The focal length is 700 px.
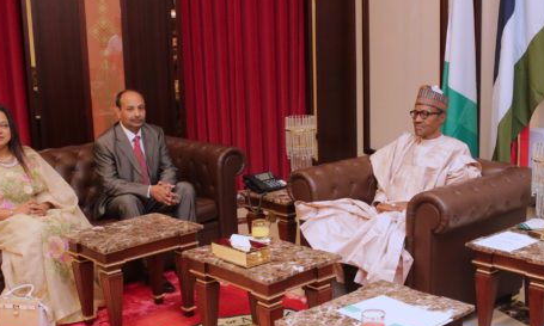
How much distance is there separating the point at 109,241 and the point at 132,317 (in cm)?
60

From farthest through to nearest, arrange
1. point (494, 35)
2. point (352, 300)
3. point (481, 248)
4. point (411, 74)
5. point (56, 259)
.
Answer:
point (411, 74) > point (494, 35) > point (56, 259) > point (481, 248) > point (352, 300)

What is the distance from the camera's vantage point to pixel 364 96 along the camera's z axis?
21.6 feet

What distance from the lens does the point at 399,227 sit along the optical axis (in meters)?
3.88

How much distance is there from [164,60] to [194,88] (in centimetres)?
47

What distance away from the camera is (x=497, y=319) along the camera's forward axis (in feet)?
12.7

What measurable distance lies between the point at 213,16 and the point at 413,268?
11.8 feet

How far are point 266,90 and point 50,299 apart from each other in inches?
134

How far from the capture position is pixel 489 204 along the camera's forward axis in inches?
150

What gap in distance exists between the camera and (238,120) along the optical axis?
6763 millimetres

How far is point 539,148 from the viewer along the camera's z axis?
3596 millimetres

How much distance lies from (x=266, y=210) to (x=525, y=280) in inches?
67.7

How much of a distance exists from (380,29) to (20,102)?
3.08 m

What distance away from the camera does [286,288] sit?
3159mm

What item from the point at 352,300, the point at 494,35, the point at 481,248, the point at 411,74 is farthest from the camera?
the point at 411,74

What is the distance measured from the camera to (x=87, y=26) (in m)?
5.73

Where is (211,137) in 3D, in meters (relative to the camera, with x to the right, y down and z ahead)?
(-0.56, -0.23, 6.65)

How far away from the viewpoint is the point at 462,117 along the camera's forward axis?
498 cm

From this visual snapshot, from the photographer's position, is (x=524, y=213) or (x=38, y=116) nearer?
(x=524, y=213)

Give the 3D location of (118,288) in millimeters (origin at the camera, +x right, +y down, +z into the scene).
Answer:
(-795, 657, 3736)

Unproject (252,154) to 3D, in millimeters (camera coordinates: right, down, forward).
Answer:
(-182, -81, 6938)

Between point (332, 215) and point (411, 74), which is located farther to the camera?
point (411, 74)

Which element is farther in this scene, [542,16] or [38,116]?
[38,116]
